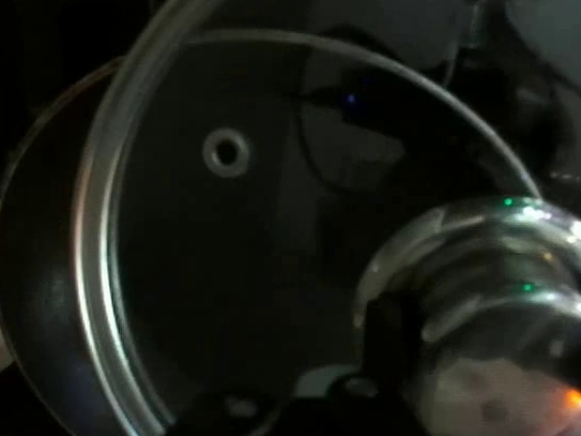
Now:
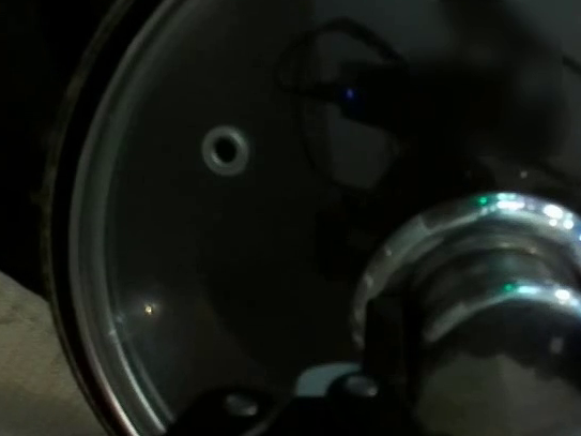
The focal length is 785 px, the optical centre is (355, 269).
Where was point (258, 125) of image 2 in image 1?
moved
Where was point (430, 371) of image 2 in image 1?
moved
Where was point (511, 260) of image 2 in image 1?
moved
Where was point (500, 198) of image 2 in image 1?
moved
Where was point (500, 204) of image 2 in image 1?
moved
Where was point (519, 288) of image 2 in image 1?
moved
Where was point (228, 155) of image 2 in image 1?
moved
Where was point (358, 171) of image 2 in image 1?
moved
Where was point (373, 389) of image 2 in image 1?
on the gripper
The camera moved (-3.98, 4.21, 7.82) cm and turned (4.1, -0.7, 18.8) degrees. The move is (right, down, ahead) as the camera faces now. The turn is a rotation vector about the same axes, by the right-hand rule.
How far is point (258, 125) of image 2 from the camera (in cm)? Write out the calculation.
Same point in image 1: it moved, so can't triangulate
Depth ≈ 17.6 cm
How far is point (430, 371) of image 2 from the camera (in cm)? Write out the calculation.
Same point in image 1: it moved, so can't triangulate
Depth ≈ 15.1 cm
